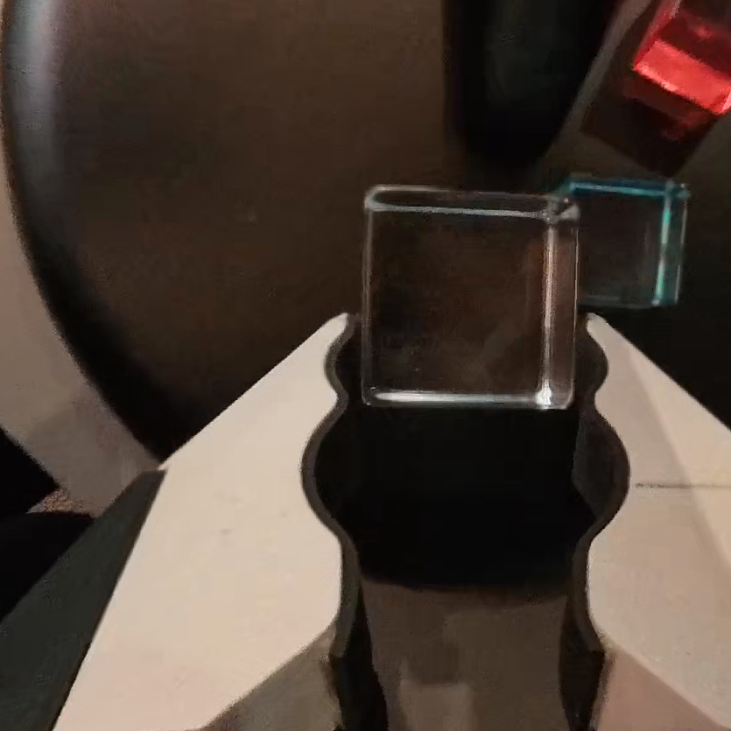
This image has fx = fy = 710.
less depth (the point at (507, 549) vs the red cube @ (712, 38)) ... The red cube @ (712, 38)
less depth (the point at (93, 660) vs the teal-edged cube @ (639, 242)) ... The point at (93, 660)
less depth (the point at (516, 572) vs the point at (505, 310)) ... The point at (505, 310)
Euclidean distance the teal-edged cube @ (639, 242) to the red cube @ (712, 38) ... 4.2 cm
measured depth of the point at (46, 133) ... 17.7 cm
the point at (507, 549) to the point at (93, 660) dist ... 11.8 cm
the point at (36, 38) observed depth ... 17.6 cm
